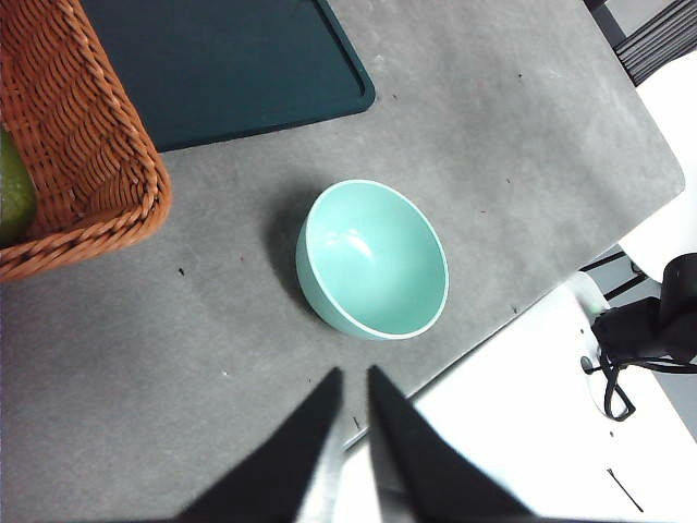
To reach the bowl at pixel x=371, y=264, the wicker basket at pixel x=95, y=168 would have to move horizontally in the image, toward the right.
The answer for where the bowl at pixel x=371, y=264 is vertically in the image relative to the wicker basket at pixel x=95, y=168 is down.
